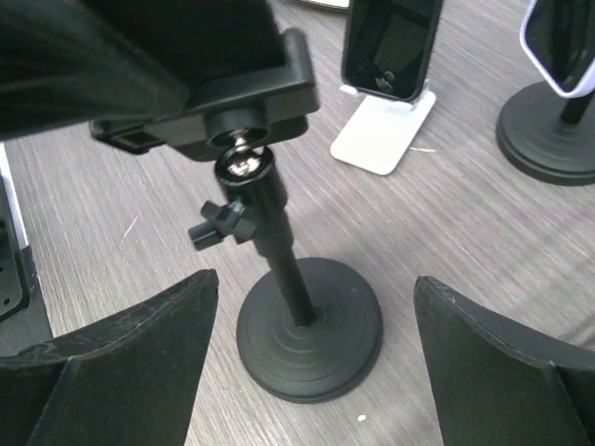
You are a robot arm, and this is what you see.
Q: If the photo were flipped horizontally, which side would the phone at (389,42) be on, left or right?
A: Left.
Q: Is the phone most distant from the left or right edge of the photo?
A: Left.
